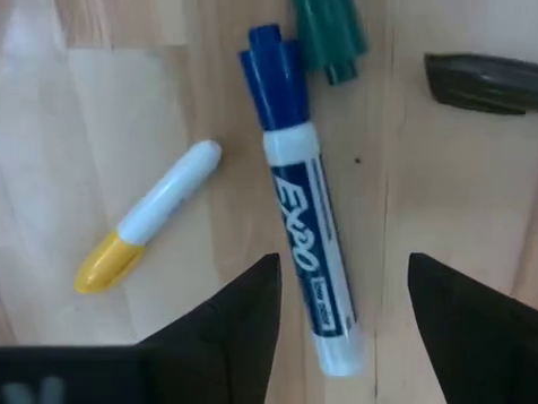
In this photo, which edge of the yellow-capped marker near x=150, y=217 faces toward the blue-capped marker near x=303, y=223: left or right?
right
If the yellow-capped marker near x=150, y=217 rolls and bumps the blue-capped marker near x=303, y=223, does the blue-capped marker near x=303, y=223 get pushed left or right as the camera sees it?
right
